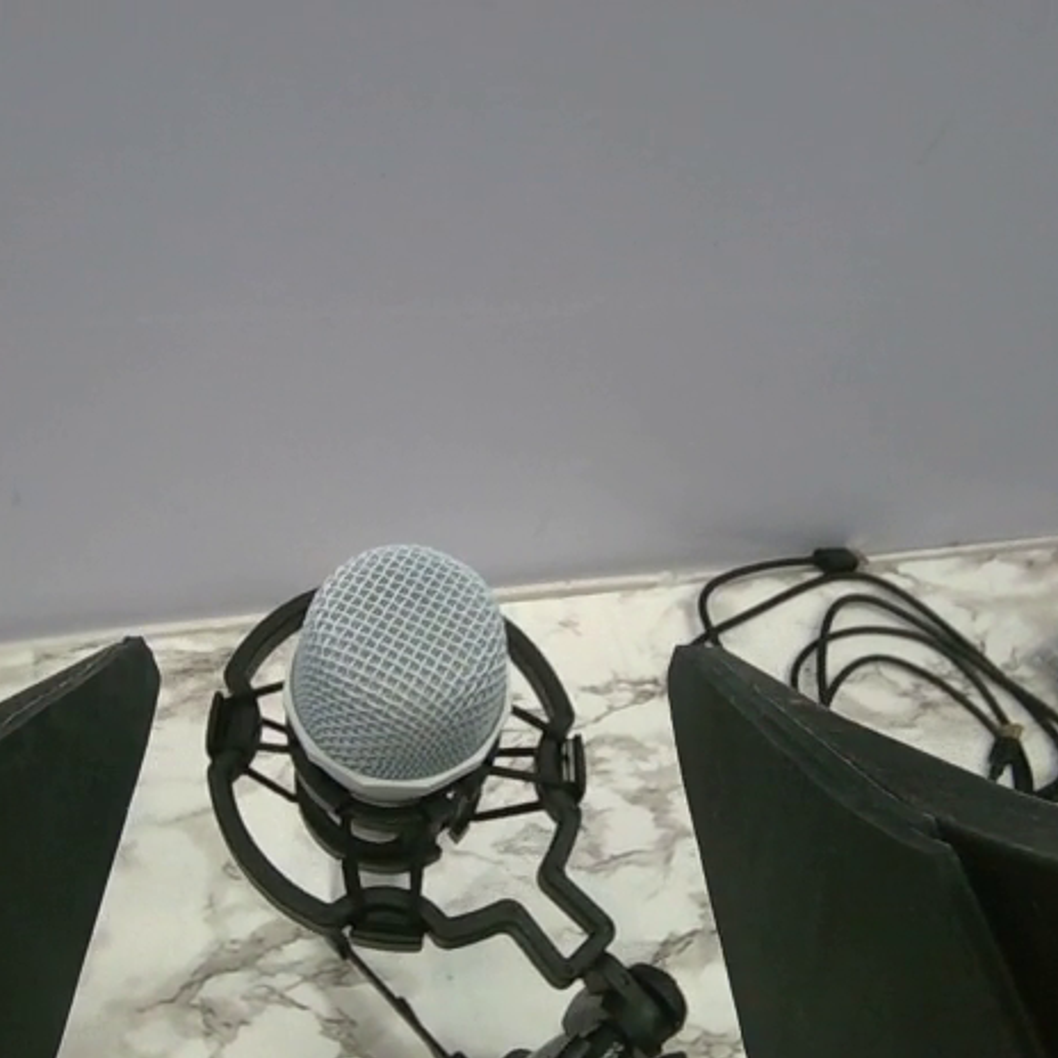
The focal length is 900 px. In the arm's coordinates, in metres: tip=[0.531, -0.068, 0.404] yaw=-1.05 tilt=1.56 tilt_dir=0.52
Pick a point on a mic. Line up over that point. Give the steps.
Mic: at (395, 666)
Spot straight below the gripper: (402, 758)
Gap right in the picture ≈ -0.003 m
Gap up in the picture ≈ 0.010 m
Picture right, in the arm's axes = (cos(yaw), sin(yaw)) = (cos(-1.05), sin(-1.05)) = (0.498, -0.867)
Picture up, in the arm's axes = (-sin(yaw), cos(yaw)) = (0.867, 0.498)
Move = gap right * picture right + gap up * picture up = -0.003 * (0.498, -0.867) + 0.010 * (0.867, 0.498) = (0.007, 0.008) m
New position = tip + move = (0.531, -0.068) + (0.007, 0.008) = (0.538, -0.060) m
Length of the move = sqrt(0.007^2 + 0.008^2) = 0.011 m
Lined up before moving (within 0.02 m)? 0.011 < 0.02, so yes
